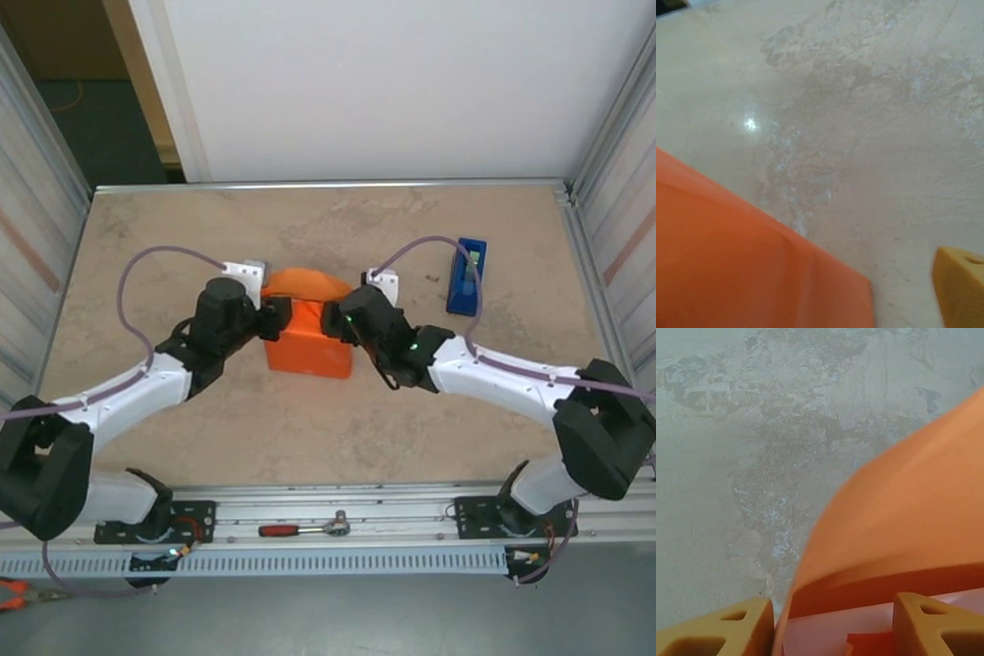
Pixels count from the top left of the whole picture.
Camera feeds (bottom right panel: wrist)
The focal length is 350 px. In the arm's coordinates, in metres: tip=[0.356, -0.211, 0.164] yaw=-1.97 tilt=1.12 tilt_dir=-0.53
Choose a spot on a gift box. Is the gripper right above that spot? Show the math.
Gift box: pixel (824, 648)
Going straight down, the gripper lands at: (831, 610)
Offset right in the picture ≈ -0.001 m
Offset up in the picture ≈ -0.009 m
Picture right, in the arm's axes = (cos(yaw), sin(yaw)) = (cos(-1.97), sin(-1.97)) = (-0.389, -0.921)
Picture up, in the arm's axes = (-sin(yaw), cos(yaw)) = (0.921, -0.389)
Move = offset right * picture right + offset up * picture up = -0.001 * (-0.389, -0.921) + (-0.009) * (0.921, -0.389) = (-0.008, 0.004) m
Goal = tip + move = (0.356, -0.211) + (-0.008, 0.004) = (0.348, -0.207) m
Distance to move = sqrt((-0.008)^2 + 0.004^2) = 0.009 m
Lined up (within 0.02 m)? 0.009 < 0.02, so yes
